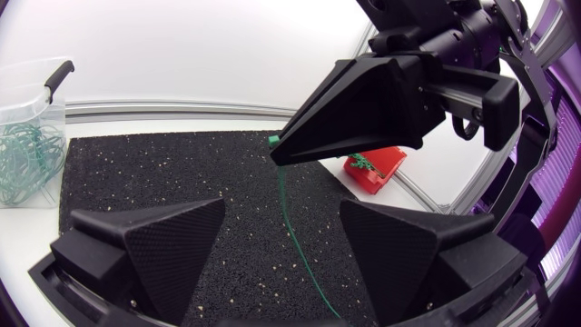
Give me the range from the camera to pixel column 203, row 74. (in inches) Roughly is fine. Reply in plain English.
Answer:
It's about 20 inches away.
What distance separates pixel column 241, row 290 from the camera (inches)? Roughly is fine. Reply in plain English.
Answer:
It's 8 inches away.
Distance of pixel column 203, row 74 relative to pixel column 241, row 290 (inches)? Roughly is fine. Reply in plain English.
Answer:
I get 20 inches.
